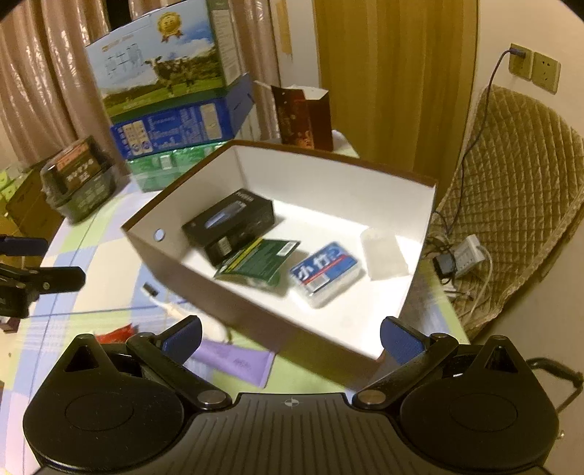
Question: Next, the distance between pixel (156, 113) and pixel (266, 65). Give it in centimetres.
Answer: About 99.8 centimeters.

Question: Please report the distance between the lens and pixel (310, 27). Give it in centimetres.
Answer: About 51.3 centimeters.

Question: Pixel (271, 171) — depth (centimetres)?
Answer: About 45.6 centimeters.

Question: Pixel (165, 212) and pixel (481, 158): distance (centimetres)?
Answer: About 80.1 centimeters.

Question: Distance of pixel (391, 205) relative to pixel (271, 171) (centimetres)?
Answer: About 20.9 centimeters.

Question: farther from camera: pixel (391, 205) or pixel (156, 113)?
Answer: Pixel (156, 113).

